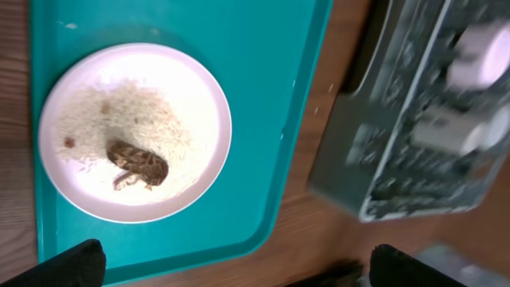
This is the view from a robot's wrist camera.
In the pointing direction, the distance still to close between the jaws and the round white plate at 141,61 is 19.9cm.
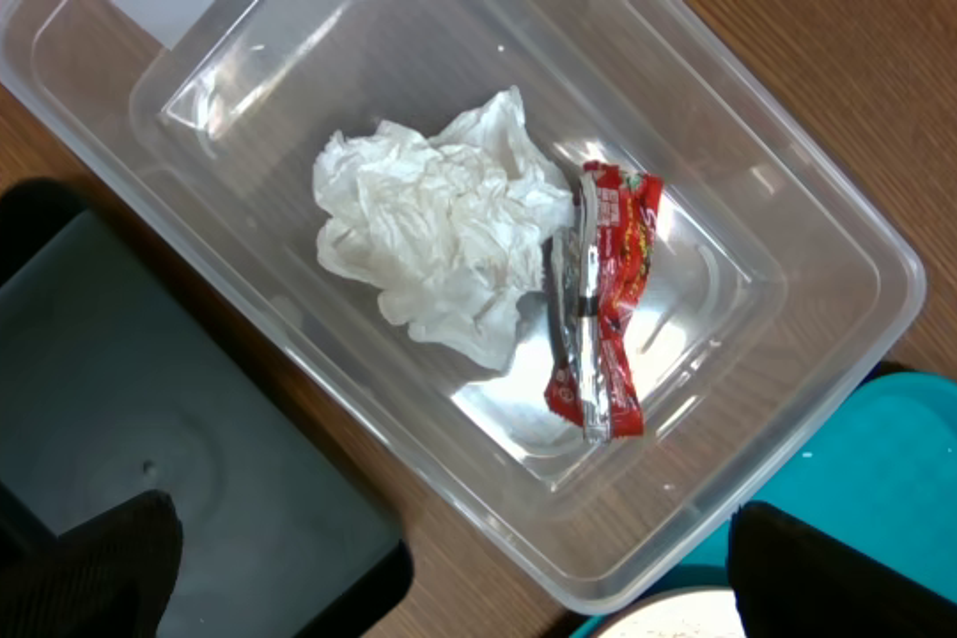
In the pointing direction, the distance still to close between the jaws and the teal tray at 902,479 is 18.1cm.
